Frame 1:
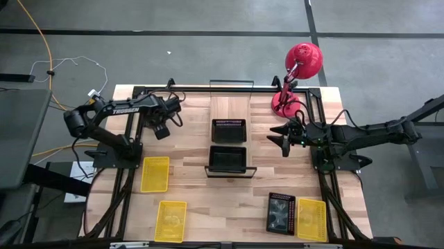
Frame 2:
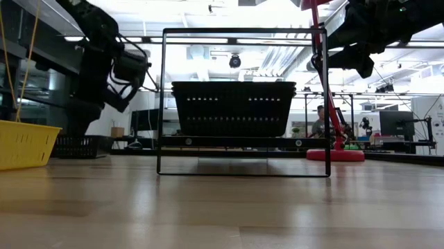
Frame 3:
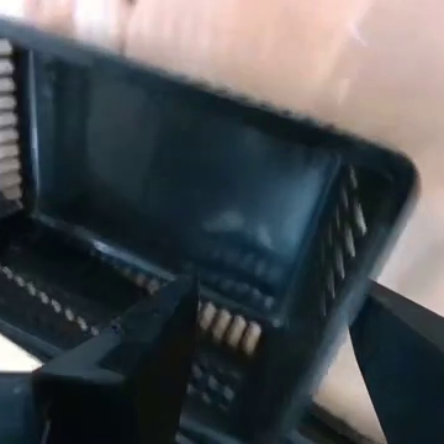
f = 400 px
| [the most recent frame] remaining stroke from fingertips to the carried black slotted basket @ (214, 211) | 0.065 m |
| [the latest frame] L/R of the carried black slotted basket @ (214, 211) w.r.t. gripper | left |
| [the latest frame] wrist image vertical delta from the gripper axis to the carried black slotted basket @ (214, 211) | 0.003 m up |
